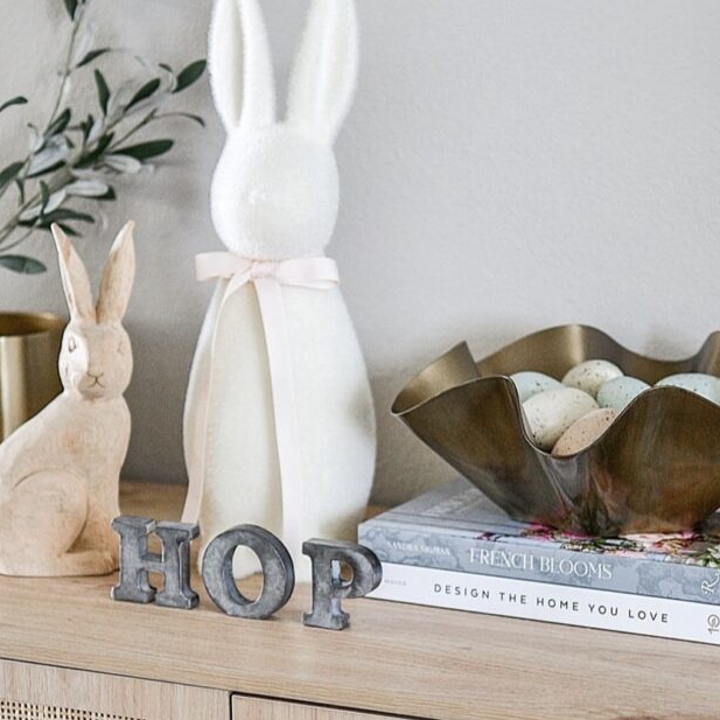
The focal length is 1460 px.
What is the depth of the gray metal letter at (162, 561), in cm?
112.5
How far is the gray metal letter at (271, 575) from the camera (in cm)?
108.2
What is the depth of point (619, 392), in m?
1.172
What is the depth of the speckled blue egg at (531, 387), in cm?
120.2
